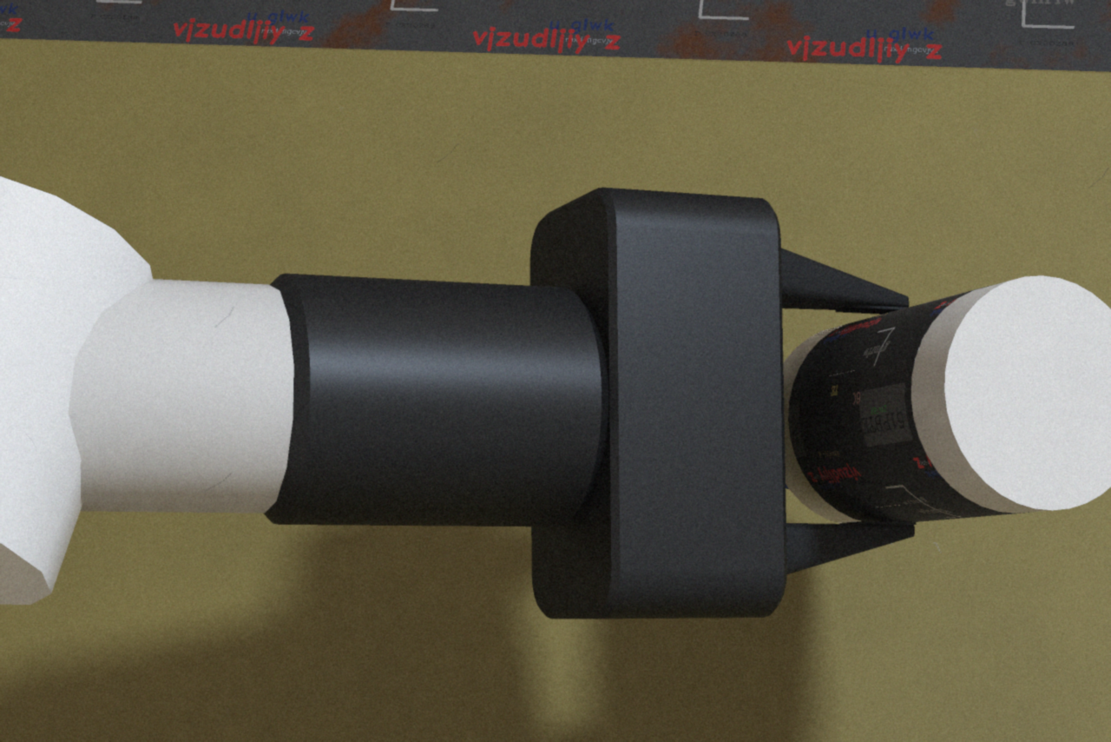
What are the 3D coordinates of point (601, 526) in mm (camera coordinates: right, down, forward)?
(11, 36, 506)

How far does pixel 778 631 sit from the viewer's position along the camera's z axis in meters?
0.65

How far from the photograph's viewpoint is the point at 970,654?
634mm

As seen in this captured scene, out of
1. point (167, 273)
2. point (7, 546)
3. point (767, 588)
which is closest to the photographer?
point (7, 546)

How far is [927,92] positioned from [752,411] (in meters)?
0.24

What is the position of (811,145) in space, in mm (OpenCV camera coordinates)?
(85, -74, 716)

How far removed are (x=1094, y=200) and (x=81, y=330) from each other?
362 mm

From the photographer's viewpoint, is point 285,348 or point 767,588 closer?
point 285,348

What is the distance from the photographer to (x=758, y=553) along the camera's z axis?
51.1 centimetres

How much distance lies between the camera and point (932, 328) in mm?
506

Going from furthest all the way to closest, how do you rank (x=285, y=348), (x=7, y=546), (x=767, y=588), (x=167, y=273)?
1. (x=167, y=273)
2. (x=767, y=588)
3. (x=285, y=348)
4. (x=7, y=546)

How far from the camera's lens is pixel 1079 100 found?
71.1 cm

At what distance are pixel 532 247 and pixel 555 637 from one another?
0.15m

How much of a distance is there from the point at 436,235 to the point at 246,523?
11.6 cm

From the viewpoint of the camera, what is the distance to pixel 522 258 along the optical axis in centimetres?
71.1

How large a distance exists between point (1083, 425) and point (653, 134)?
0.26 metres

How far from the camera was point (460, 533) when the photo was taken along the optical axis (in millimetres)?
671

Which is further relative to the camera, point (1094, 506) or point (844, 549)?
point (1094, 506)

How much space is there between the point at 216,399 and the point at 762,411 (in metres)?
0.13

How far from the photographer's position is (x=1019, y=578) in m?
0.64

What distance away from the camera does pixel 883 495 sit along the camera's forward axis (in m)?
0.54

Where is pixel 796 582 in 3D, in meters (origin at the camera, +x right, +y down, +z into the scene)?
(0.072, 0.063, 0.651)

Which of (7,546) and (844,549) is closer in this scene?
(7,546)
